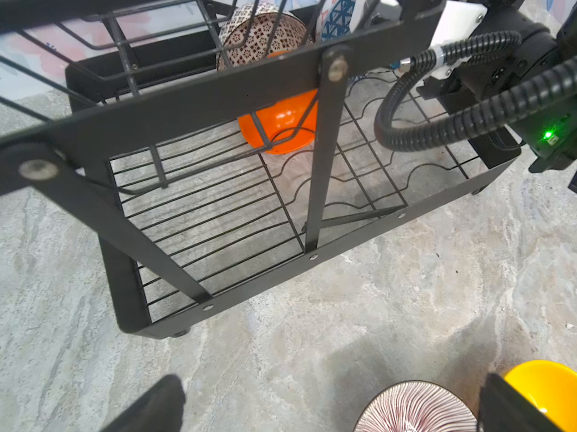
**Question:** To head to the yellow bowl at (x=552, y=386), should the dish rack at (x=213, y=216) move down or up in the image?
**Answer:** down

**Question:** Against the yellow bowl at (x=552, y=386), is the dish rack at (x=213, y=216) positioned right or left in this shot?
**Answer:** left

